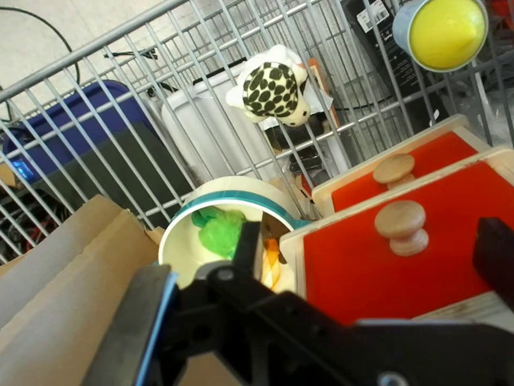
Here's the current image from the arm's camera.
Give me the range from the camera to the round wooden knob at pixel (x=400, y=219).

About 20.3 cm.

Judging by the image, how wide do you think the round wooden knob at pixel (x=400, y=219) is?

About 2.3 cm.

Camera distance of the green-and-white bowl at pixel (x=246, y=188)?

About 32.9 cm.

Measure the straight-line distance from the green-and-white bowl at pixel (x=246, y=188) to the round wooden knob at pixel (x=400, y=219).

About 16.0 cm.

